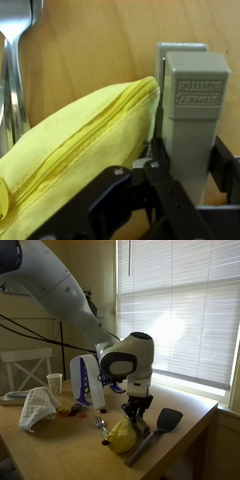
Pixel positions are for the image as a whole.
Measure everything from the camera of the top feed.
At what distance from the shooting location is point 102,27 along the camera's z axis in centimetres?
19.5

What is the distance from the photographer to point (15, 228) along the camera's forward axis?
0.475ft

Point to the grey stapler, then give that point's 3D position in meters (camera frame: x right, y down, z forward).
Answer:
(194, 130), at (0.042, 0.006, 0.134)

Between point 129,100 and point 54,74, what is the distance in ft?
0.244

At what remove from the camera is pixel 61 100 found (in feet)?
0.654

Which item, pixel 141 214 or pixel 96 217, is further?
pixel 141 214

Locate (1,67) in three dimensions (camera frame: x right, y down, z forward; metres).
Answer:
(-0.089, -0.040, 0.194)

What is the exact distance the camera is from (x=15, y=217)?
145 millimetres

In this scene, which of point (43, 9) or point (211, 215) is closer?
point (211, 215)

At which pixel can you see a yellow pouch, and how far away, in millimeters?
(88, 133), 147 millimeters

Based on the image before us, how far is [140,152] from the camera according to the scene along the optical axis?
163 mm

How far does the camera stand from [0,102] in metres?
0.191

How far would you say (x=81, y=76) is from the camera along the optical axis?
0.198m

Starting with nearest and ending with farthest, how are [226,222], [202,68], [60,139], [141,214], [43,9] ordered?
[226,222]
[202,68]
[60,139]
[43,9]
[141,214]

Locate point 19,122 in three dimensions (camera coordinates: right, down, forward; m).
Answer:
(-0.075, 0.002, 0.192)

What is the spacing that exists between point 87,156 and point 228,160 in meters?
0.080

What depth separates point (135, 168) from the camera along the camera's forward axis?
13.2cm

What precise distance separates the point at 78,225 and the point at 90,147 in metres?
0.064

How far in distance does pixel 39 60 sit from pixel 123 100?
8.3 cm
